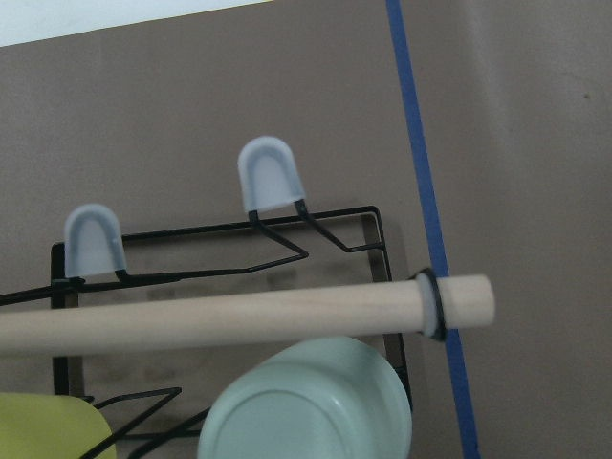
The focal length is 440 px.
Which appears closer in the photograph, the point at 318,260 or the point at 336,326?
the point at 336,326

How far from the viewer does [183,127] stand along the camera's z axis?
0.33 m

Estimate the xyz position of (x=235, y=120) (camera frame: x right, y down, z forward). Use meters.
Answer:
(-0.052, -0.082, 0.329)

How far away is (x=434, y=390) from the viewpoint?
0.919 feet

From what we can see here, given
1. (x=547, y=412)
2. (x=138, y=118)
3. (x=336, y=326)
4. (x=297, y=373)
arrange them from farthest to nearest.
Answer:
(x=138, y=118)
(x=547, y=412)
(x=297, y=373)
(x=336, y=326)

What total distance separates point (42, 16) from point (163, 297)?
264mm

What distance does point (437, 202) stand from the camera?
0.30m

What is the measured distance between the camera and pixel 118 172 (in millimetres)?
331

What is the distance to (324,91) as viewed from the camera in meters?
0.33

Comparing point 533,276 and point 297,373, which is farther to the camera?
point 533,276

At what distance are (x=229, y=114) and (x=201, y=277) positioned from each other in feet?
0.40

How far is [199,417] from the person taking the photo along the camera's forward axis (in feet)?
0.94

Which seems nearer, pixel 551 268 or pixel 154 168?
pixel 551 268

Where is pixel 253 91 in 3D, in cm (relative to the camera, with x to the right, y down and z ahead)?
(-3.9, -10.5, 33.2)

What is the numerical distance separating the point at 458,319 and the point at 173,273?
0.779ft

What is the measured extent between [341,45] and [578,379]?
0.28m

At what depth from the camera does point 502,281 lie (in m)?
0.29

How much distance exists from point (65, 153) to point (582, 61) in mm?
384

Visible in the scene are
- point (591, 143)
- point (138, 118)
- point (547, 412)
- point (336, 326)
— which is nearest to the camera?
point (336, 326)

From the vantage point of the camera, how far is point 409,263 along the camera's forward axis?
29.7 centimetres

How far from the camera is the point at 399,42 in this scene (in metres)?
0.33

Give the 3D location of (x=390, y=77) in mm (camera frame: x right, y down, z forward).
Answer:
(62, -112, 323)

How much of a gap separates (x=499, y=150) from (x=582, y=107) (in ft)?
0.21
